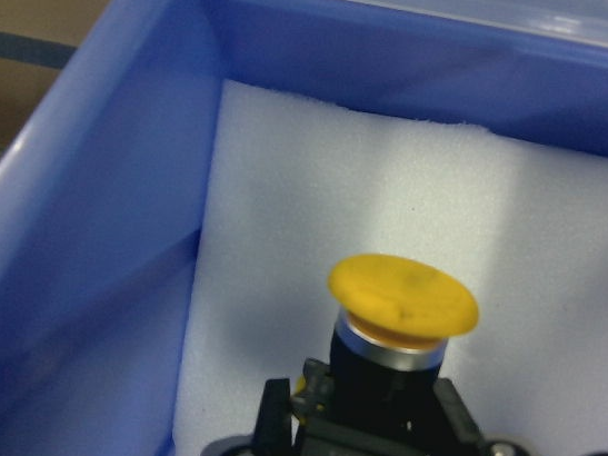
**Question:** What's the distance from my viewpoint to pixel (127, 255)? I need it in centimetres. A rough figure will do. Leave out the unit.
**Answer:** 13

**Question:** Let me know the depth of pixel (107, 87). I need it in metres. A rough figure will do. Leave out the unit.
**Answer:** 0.10

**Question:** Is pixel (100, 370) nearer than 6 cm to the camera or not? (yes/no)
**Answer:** No.

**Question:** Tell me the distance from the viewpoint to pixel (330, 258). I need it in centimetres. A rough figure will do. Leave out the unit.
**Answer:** 18

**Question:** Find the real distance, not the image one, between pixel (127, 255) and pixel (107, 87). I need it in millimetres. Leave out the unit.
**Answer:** 42

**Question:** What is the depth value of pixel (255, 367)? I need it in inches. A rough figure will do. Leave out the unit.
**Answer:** 8

